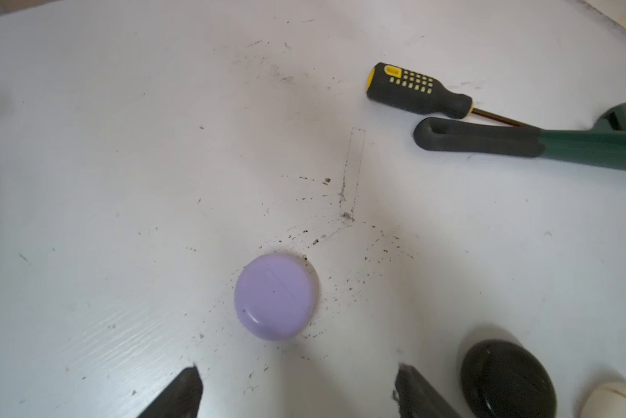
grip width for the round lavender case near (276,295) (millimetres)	50
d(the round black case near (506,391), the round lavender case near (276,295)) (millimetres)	138
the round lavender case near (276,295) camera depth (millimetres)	157
